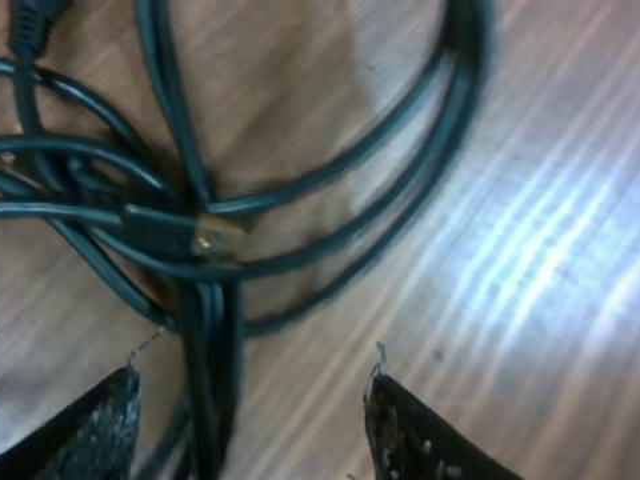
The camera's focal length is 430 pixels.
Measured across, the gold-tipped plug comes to 0.013 metres.
